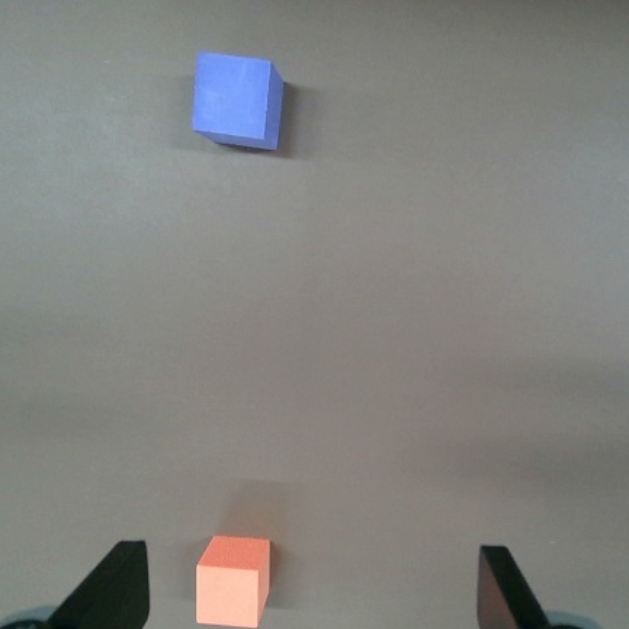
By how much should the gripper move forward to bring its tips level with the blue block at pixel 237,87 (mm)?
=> 305 millimeters
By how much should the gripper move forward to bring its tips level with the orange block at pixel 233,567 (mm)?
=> 356 millimeters
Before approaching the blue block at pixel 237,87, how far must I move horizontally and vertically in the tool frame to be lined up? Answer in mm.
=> left by 79 millimeters, up by 233 millimeters
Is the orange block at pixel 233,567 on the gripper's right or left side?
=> left
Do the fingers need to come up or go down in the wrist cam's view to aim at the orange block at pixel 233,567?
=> down
